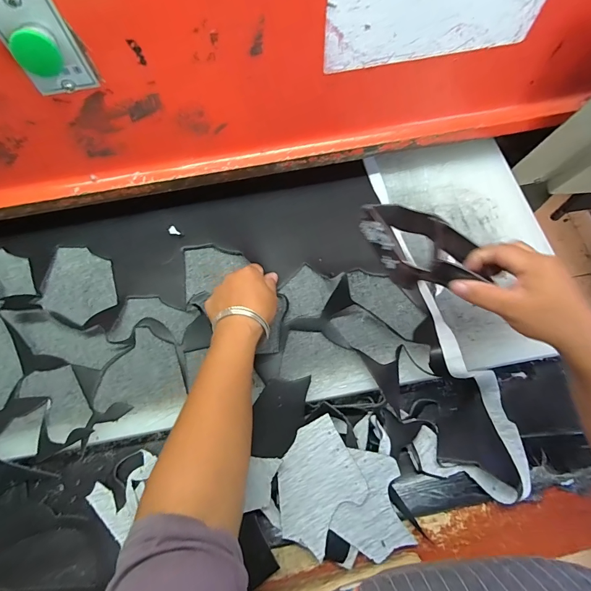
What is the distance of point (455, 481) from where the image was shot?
0.41 meters

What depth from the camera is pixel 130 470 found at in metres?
0.44

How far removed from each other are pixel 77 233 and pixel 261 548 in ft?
1.63

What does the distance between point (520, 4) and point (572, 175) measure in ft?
1.13

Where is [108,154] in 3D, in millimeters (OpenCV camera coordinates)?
(-244, -184, 455)

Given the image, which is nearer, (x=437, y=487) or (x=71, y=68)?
(x=71, y=68)

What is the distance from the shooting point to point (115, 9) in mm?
313

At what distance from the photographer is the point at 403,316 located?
473 mm

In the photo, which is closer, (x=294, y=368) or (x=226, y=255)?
(x=294, y=368)

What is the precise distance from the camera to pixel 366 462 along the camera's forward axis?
40.5 cm

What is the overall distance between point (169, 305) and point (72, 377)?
0.15 metres

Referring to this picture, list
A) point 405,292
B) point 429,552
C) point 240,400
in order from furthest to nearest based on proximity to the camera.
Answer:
point 405,292 > point 429,552 > point 240,400

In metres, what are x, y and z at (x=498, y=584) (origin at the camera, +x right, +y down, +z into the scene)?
(0.136, 0.194, 0.233)

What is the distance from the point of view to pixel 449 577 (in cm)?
24.5

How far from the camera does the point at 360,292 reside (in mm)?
487

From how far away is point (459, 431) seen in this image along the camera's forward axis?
1.445 ft

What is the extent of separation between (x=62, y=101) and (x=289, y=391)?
416 mm

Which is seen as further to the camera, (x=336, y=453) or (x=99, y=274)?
(x=99, y=274)

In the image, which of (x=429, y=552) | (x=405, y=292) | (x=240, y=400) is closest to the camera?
(x=240, y=400)

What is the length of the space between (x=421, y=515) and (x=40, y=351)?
511 mm

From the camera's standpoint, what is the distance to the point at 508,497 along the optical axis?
0.39m

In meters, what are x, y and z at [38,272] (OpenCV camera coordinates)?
(-0.370, -0.032, 0.501)

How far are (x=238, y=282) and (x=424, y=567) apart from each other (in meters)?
0.31
